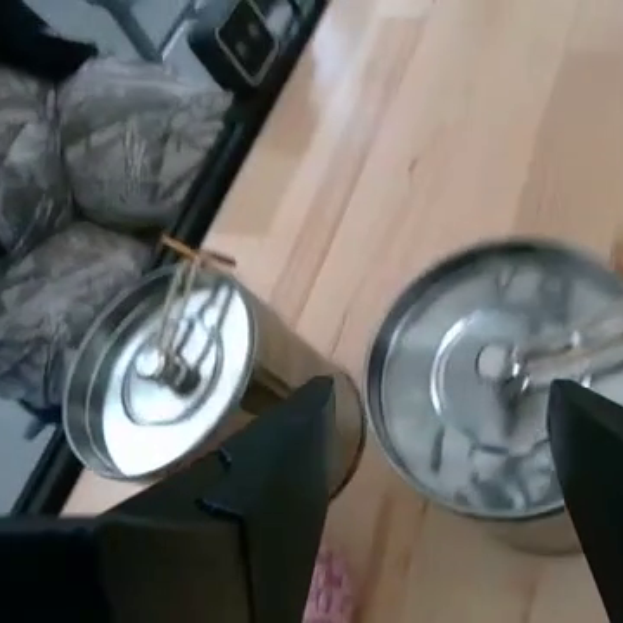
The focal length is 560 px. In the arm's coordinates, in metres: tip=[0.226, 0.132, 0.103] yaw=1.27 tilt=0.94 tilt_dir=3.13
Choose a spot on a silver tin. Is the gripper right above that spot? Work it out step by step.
Silver tin: at (158, 400)
Where the gripper would land: (485, 447)
Error right in the image ≈ -0.098 m
Error up in the image ≈ 0.023 m
Image right, in the arm's axes = (cos(yaw), sin(yaw)) = (cos(1.27), sin(1.27)) = (0.296, 0.955)
Image up, in the arm's axes = (-sin(yaw), cos(yaw)) = (-0.955, 0.296)
Move = error right · image right + error up · image up = -0.098 · (0.296, 0.955) + 0.023 · (-0.955, 0.296) = (-0.051, -0.087) m
Target = tip + move = (0.226, 0.132) + (-0.051, -0.087) = (0.175, 0.045) m
Distance to move = √((-0.051)² + (-0.087)²) = 0.101 m
Lined up (within 0.02 m)? 0.101 ≥ 0.02, so no
